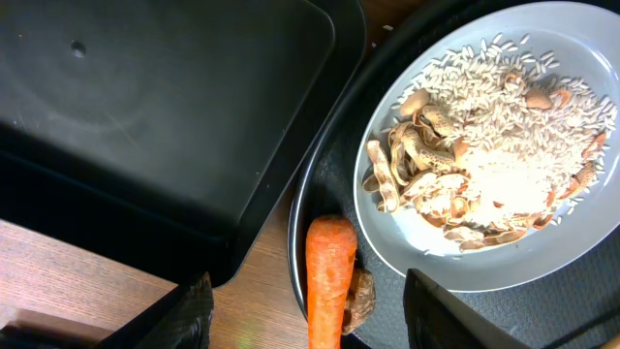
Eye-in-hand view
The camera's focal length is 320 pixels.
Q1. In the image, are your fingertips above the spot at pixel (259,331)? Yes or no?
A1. Yes.

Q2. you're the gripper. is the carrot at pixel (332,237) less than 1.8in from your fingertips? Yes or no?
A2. no

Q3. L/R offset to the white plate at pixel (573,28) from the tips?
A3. 6in to the right or so.

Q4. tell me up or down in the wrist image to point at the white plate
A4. It's up.

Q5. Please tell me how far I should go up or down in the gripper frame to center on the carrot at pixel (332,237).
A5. Go 2in down.

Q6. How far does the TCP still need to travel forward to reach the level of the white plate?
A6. About 4in, forward only.

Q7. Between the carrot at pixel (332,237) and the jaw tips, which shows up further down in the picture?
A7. The jaw tips are further down in the picture.

